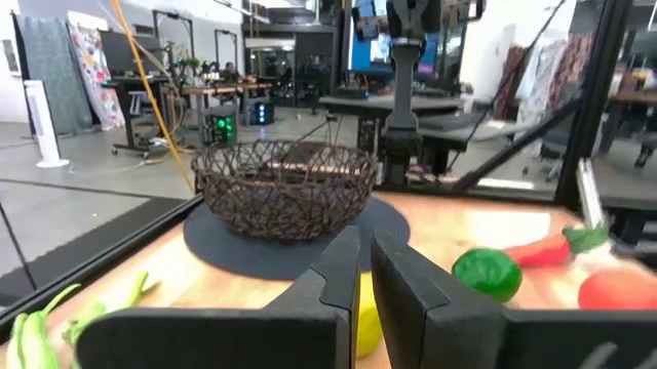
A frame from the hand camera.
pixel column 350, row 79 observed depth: 145 centimeters
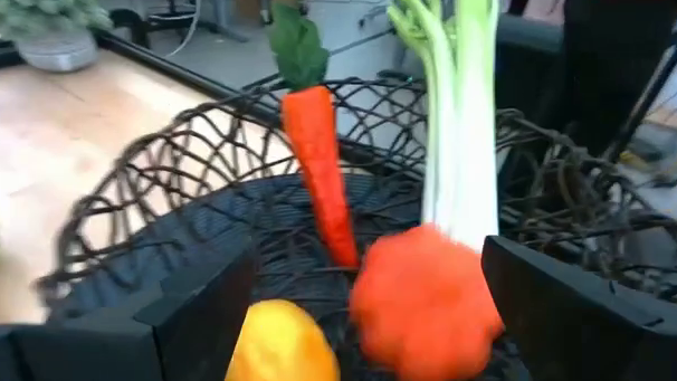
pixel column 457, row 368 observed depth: 16 centimeters
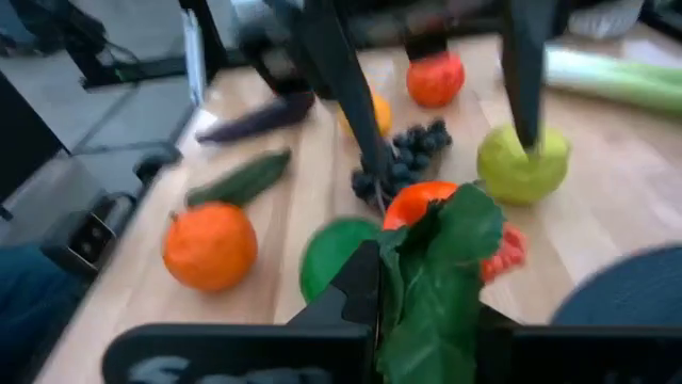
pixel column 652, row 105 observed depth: 37 centimeters
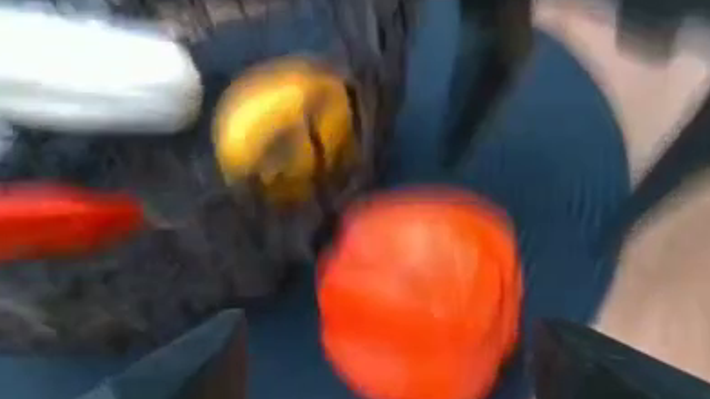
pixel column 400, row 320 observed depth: 18 centimeters
